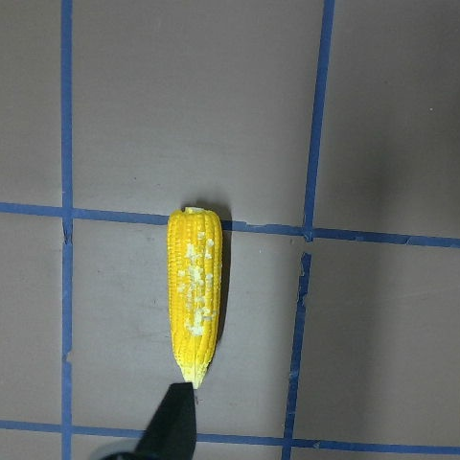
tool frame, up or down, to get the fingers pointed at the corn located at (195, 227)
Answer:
Shift up.
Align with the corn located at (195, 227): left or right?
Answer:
The corn located at (195, 227)? left.
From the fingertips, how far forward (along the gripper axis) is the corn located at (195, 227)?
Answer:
24.2 centimeters from the fingertips.
